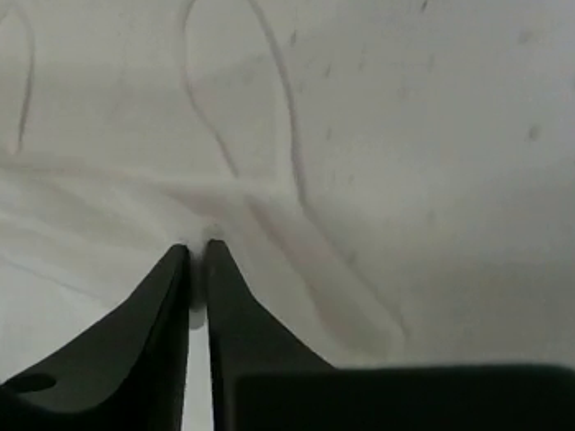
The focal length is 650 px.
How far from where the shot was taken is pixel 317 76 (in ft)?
0.795

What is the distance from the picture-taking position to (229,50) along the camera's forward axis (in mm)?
264

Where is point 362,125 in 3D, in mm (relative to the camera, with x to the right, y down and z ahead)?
(27, -32, 236)

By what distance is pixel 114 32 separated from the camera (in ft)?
0.988

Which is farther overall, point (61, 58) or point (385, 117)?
point (61, 58)

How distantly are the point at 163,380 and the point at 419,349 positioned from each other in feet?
0.568

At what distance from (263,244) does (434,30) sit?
0.103m

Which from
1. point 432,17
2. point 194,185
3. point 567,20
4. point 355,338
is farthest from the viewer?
point 194,185

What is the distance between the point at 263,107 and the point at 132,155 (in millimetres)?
82

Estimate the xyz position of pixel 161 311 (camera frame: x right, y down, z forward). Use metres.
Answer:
(-0.020, 0.015, 0.102)

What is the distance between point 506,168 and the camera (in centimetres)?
21.0

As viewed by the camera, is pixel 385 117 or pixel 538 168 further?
pixel 385 117

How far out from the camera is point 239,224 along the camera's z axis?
26.6 cm

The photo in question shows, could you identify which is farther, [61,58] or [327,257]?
[61,58]

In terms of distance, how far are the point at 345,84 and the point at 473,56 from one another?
4.7cm

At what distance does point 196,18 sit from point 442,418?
0.852 ft

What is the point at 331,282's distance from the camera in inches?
9.83

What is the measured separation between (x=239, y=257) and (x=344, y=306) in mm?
46

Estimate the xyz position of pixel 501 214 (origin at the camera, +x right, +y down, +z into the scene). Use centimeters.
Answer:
(6.8, -0.1, 21.3)

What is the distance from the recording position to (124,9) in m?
0.295

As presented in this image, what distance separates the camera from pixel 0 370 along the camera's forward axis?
1.312 feet

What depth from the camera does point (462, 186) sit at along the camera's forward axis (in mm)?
219

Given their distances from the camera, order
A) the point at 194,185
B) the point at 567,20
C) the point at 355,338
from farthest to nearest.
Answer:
1. the point at 194,185
2. the point at 355,338
3. the point at 567,20
